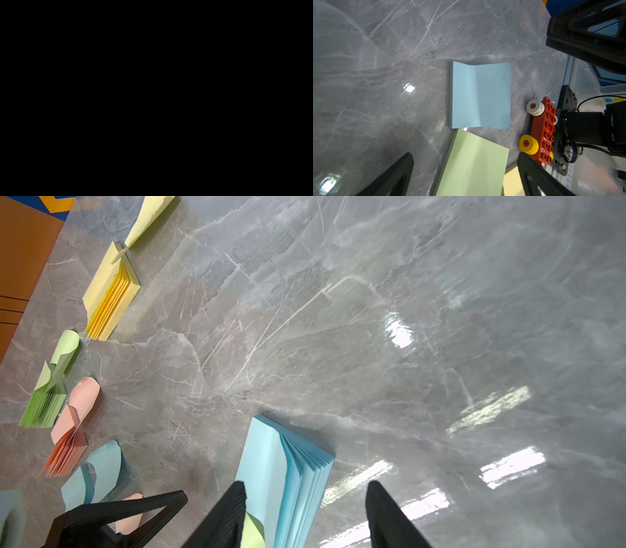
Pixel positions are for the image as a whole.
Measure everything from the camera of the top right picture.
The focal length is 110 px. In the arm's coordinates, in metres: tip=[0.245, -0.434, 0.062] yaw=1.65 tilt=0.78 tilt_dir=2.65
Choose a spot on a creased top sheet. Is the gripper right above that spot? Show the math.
Creased top sheet: at (479, 95)
Spot straight below the gripper: (450, 147)
Error right in the picture ≈ 0.038 m
Error up in the picture ≈ 0.059 m
Picture right, in the arm's axes = (cos(yaw), sin(yaw)) = (cos(1.65), sin(1.65)) = (-0.079, 0.997)
Picture up, in the arm's axes = (-sin(yaw), cos(yaw)) = (-0.997, -0.079)
Move = error right * picture right + error up * picture up = 0.038 * (-0.079, 0.997) + 0.059 * (-0.997, -0.079) = (-0.062, 0.033) m
Target = tip + move = (0.245, -0.434) + (-0.062, 0.033) = (0.183, -0.401) m
Length of the move = sqrt((-0.062)^2 + 0.033^2) = 0.070 m
Lined up (within 0.02 m)? 0.070 >= 0.02, so no
